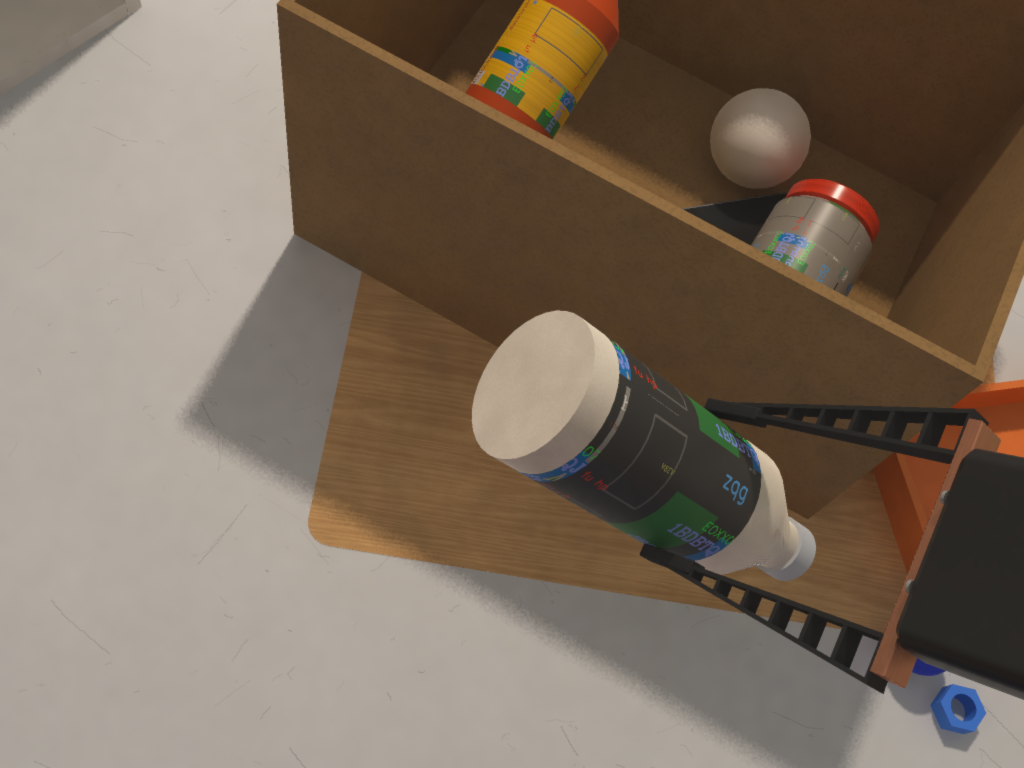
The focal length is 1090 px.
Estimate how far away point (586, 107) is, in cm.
83.5
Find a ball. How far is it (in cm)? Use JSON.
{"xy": [760, 138], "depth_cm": 76.6}
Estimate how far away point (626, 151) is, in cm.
82.3
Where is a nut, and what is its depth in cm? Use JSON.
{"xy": [968, 704], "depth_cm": 67.8}
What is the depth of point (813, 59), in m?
0.79
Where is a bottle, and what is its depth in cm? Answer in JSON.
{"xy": [634, 450], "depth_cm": 42.8}
